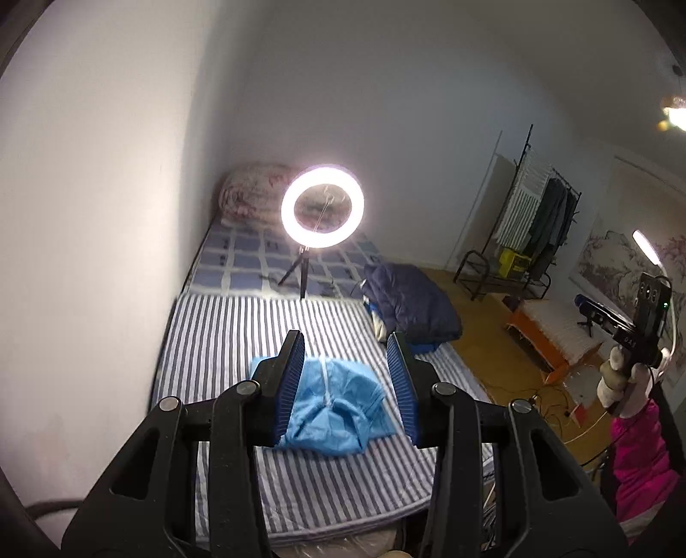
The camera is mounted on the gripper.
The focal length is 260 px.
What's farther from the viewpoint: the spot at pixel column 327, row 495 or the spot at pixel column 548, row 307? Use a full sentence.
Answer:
In this photo, of the spot at pixel column 327, row 495 and the spot at pixel column 548, row 307, the more distant one is the spot at pixel column 548, row 307.
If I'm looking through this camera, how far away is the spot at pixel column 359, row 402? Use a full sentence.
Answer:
The range from the camera to the spot at pixel column 359, row 402 is 618 mm.
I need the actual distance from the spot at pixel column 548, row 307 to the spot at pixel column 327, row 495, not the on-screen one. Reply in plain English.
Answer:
Straight-line distance, the spot at pixel column 548, row 307 to the spot at pixel column 327, row 495: 2368 mm.
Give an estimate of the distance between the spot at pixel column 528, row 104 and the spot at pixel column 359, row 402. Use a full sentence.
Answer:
The spot at pixel column 528, row 104 and the spot at pixel column 359, row 402 sit about 3092 mm from each other.
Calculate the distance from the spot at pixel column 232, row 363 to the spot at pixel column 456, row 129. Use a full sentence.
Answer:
The spot at pixel column 456, row 129 lies at a distance from the spot at pixel column 232, row 363 of about 2305 mm.
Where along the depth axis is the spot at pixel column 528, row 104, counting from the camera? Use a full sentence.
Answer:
The spot at pixel column 528, row 104 sits 1841 mm from the camera.
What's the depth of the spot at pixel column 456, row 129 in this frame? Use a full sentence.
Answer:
From the viewpoint of this photo, the spot at pixel column 456, row 129 is 1876 mm away.
